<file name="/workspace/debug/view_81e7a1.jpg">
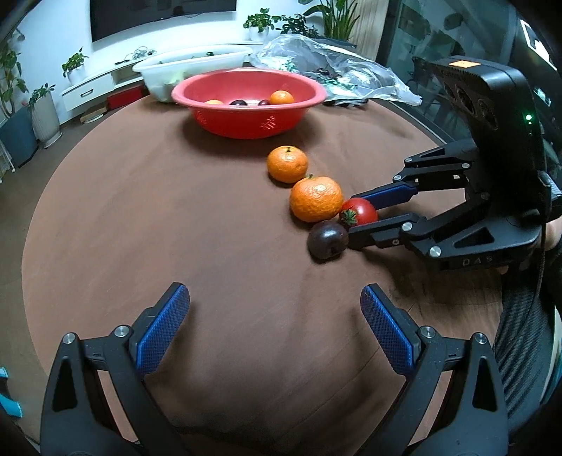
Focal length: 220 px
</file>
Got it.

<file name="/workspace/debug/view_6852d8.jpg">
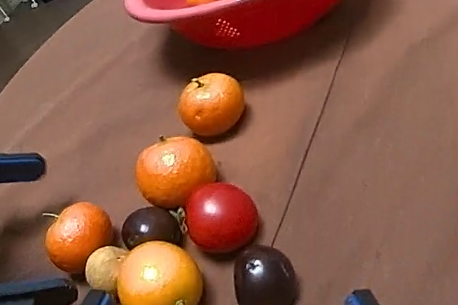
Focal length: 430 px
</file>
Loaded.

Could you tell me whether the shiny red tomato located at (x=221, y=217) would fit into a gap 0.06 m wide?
Yes

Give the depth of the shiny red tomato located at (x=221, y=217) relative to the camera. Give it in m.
Approximately 0.178 m

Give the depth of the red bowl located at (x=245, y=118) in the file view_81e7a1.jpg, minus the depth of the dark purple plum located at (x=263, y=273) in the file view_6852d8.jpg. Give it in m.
0.042 m

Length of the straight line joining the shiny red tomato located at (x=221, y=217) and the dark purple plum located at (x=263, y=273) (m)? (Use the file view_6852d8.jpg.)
Approximately 0.033 m

